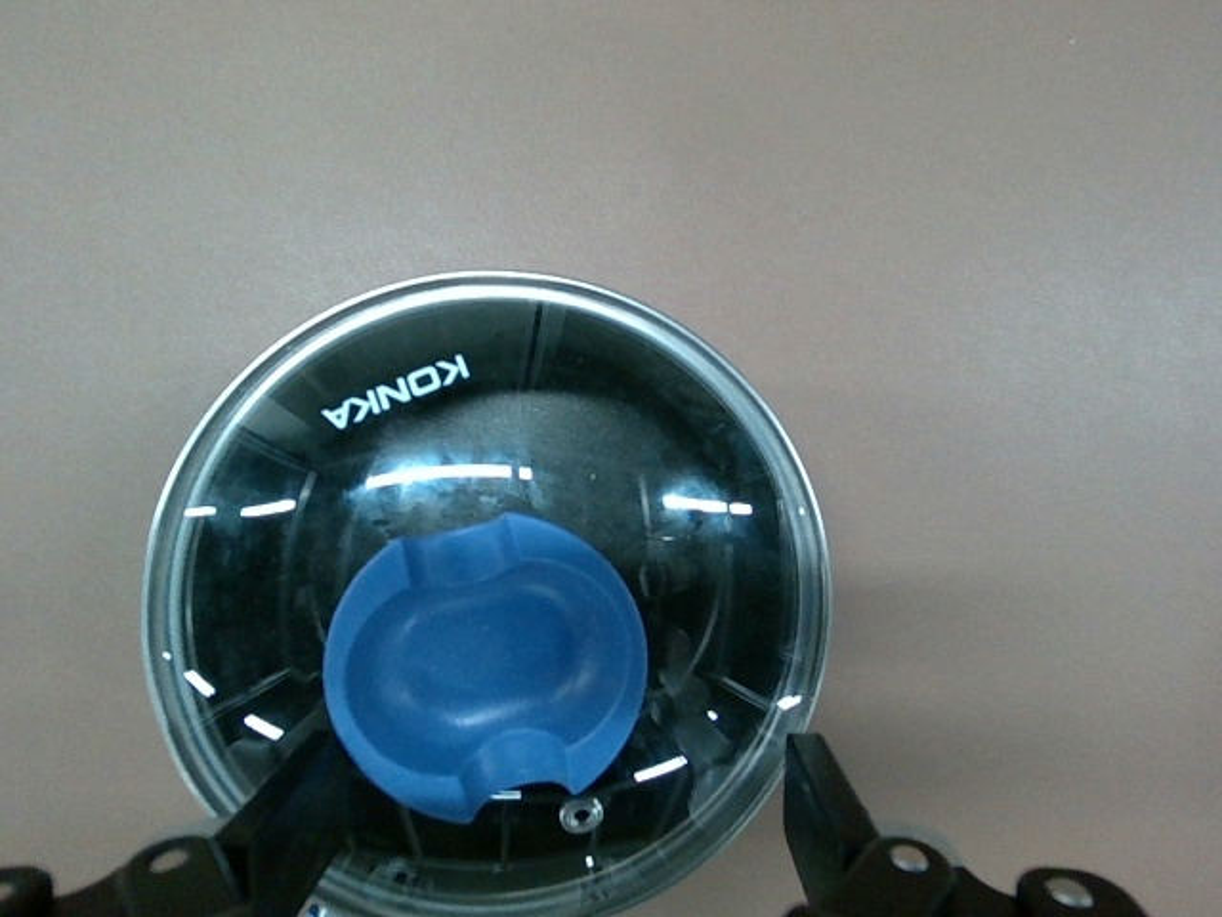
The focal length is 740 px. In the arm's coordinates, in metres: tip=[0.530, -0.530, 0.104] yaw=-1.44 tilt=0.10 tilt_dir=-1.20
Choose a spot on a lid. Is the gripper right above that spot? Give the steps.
Lid: at (531, 644)
Spot straight below the gripper: (570, 746)
Error right in the image ≈ -0.008 m
Error up in the image ≈ 0.027 m
Image right, in the arm's axes = (cos(yaw), sin(yaw)) = (cos(-1.44), sin(-1.44)) = (0.130, -0.991)
Image up, in the arm's axes = (-sin(yaw), cos(yaw)) = (0.991, 0.130)
Move = error right × image right + error up × image up = -0.008 × (0.130, -0.991) + 0.027 × (0.991, 0.130) = (0.026, 0.011) m
Target = tip + move = (0.530, -0.530) + (0.026, 0.011) = (0.556, -0.519) m
Distance to move = √(0.026² + 0.011²) = 0.028 m
Lined up (within 0.02 m)? 0.028 ≥ 0.02, so no
